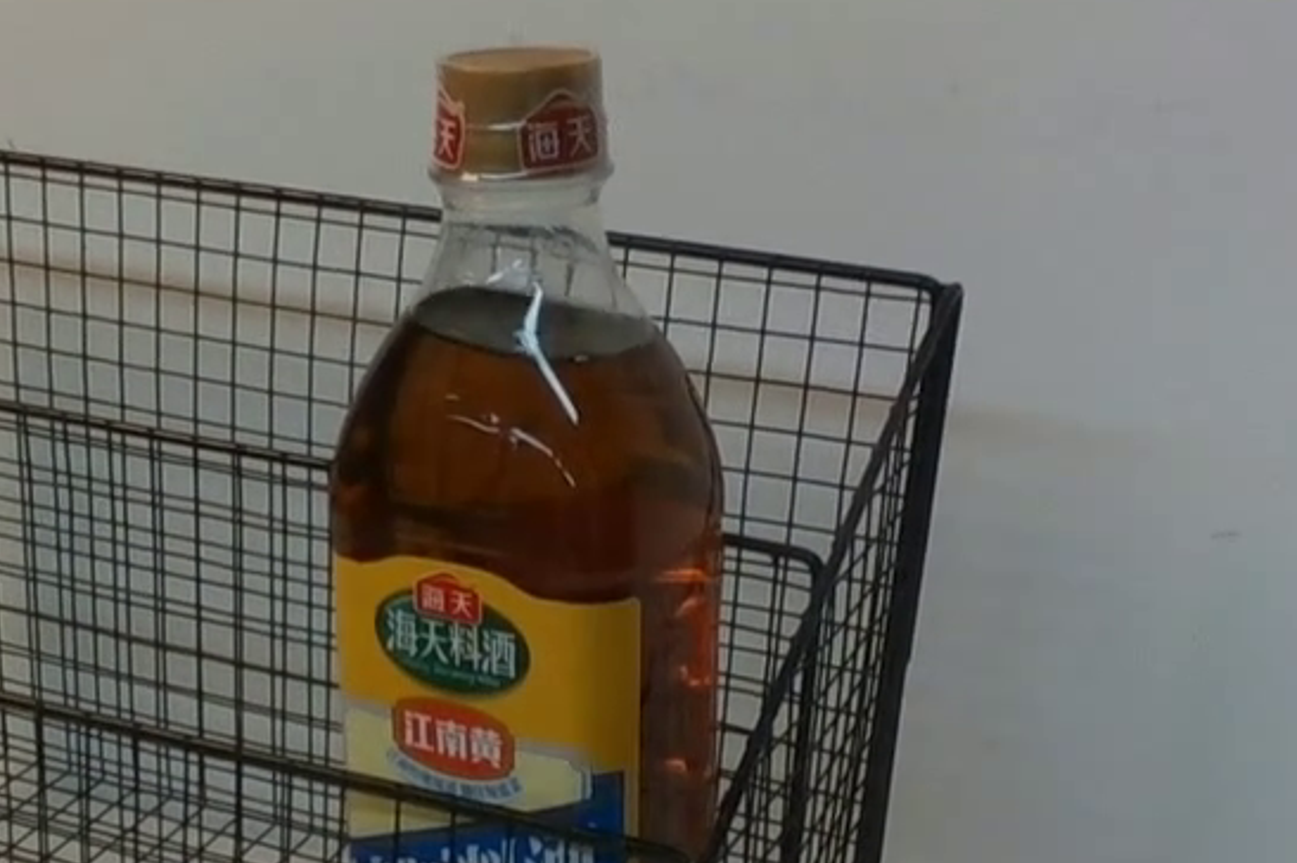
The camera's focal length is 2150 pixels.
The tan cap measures 3.3 centimeters across.
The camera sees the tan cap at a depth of 42.4 centimeters.
